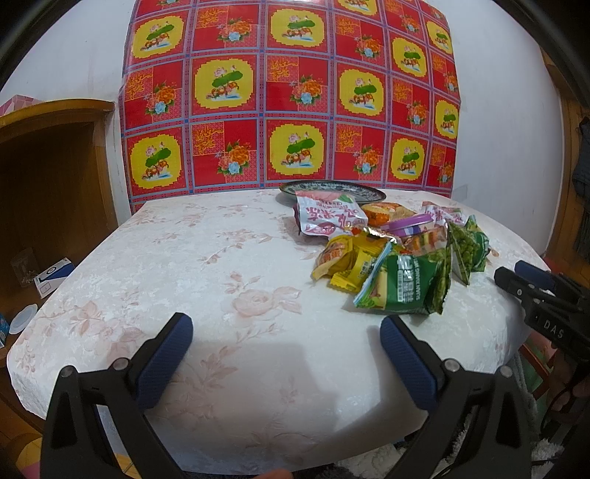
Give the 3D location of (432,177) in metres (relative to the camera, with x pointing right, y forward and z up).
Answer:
(0.413, 0.514, 0.209)

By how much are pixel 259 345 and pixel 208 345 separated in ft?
0.088

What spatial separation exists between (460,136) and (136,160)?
860mm

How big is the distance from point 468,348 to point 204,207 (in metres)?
0.348

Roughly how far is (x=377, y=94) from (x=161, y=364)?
0.574m

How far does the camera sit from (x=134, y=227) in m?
0.256

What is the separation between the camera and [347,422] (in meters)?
0.069

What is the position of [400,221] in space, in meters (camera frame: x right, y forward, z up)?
(0.104, 0.184, 0.027)

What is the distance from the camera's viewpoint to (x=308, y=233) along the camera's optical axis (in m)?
0.202

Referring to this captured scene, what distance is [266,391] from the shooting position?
8.4 centimetres

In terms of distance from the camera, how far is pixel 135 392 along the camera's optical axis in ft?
0.177

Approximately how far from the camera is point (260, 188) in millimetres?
453

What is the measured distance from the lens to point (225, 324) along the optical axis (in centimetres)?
12.0

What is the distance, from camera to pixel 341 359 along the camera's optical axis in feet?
0.327

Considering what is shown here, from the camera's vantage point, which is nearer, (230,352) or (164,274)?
(230,352)

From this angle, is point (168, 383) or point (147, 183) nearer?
point (168, 383)

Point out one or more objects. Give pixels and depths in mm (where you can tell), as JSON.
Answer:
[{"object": "floral-clothed round table", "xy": [221, 265], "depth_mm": 176}, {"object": "big green pea bag", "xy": [406, 287], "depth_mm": 114}, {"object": "wooden cabinet", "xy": [48, 177]}, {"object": "dark patterned plate", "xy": [332, 186]}, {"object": "smaller green pea bag", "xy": [470, 247], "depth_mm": 143}]

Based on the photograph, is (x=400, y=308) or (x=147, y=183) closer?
(x=400, y=308)
